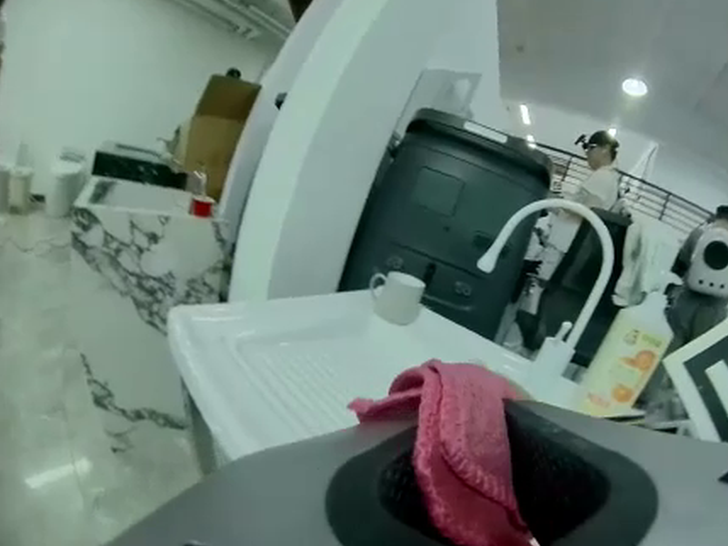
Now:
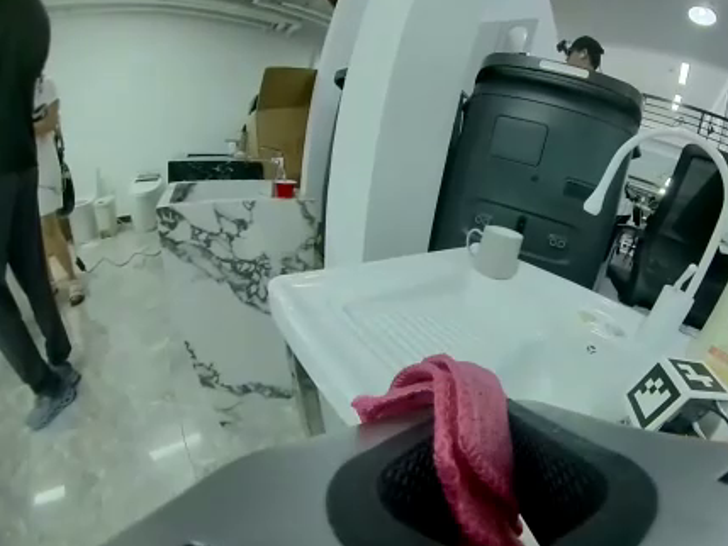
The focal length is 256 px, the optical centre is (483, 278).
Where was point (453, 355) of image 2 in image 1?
[342, 398]
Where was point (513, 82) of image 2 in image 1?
[440, 137]
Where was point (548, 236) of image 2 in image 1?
[455, 283]
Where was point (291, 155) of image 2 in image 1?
[217, 169]
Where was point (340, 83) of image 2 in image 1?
[278, 106]
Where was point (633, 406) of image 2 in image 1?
hidden
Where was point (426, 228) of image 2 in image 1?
[338, 265]
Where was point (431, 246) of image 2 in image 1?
[341, 284]
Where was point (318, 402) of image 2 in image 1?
[208, 439]
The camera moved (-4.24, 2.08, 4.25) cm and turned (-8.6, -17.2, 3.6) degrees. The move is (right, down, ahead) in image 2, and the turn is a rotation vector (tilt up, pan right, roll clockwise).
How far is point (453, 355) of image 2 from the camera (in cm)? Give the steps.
In image 1: (342, 398)
Lens distortion: too large to triangulate
Estimated depth ≈ 33.0 cm
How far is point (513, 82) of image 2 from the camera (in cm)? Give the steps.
In image 1: (440, 137)
Lens distortion: too large to triangulate
Estimated depth ≈ 63.7 cm
